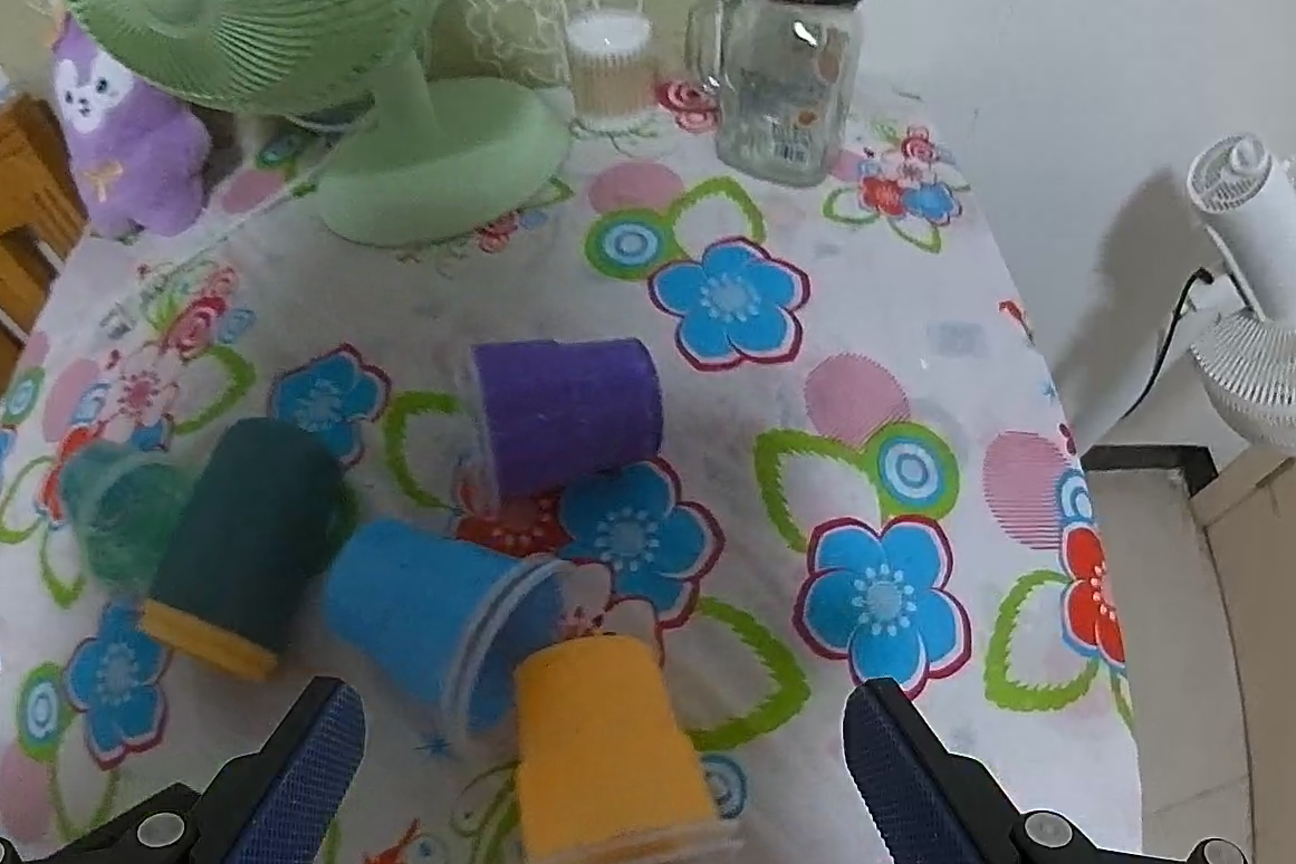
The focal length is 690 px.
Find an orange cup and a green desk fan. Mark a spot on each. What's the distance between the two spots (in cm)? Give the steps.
Orange cup: pixel (608, 744), depth: about 20.6 cm
Green desk fan: pixel (341, 40), depth: about 22.9 cm
Difference across the image: about 29.5 cm
Depth difference = 22.9 - 20.6 = 2.3 cm
Total distance = sqrt(difference across the image^2 + depth difference^2) = sqrt(29.5^2 + 2.3^2) = 29.6 cm
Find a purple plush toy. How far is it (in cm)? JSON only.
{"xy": [127, 128], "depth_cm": 34.7}
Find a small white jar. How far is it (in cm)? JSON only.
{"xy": [608, 69], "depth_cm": 37.1}
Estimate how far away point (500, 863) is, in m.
0.24
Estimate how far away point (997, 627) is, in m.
0.26
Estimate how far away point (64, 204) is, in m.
0.44
